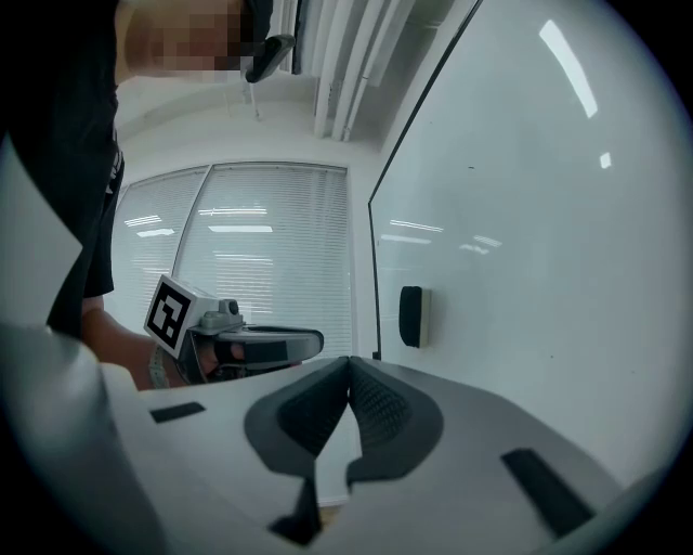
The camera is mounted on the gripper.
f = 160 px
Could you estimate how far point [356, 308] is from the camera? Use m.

0.906 m

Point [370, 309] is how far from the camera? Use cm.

91.6 cm

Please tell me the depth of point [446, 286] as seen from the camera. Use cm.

24.5 cm

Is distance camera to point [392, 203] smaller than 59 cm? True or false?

true

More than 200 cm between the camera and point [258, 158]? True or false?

false

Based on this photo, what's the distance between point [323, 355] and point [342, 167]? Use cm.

134.2 cm

